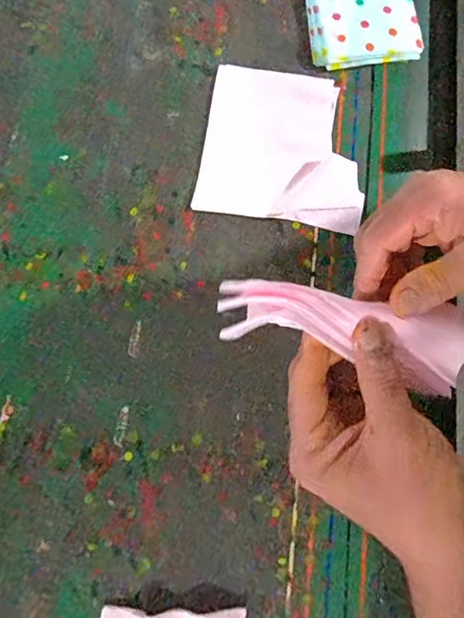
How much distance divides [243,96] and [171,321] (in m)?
0.24

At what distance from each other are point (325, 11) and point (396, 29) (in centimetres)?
8.1

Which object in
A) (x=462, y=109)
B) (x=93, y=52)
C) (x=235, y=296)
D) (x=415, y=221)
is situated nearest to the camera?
(x=415, y=221)

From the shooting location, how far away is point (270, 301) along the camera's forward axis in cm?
29.9

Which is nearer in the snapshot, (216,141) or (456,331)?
(456,331)

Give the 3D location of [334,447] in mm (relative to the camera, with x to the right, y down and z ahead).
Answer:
(62, 72, 290)

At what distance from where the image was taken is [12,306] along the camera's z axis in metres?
0.52

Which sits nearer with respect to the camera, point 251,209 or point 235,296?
point 235,296

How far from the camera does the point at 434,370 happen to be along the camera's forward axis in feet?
0.96

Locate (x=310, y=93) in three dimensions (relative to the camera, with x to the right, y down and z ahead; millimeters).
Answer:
(88, -236, 494)

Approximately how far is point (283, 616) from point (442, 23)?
0.61 m

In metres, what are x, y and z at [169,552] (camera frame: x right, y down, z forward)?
(-0.041, 0.193, 0.480)

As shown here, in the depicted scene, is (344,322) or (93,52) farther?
(93,52)

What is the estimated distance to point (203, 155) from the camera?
1.683ft

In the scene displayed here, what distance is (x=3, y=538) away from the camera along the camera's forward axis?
0.51 m

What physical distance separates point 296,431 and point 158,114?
1.223 feet

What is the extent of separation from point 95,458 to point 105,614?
0.12 m

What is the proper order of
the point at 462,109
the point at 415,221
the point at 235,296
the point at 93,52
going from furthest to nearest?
the point at 93,52 → the point at 462,109 → the point at 235,296 → the point at 415,221

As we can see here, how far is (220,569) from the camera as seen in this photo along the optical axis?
471 mm

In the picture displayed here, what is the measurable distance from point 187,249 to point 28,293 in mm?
153

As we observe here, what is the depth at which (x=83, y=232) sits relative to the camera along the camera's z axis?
0.52 m

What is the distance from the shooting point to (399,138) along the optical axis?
1.599 ft

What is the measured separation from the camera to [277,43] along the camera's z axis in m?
0.50
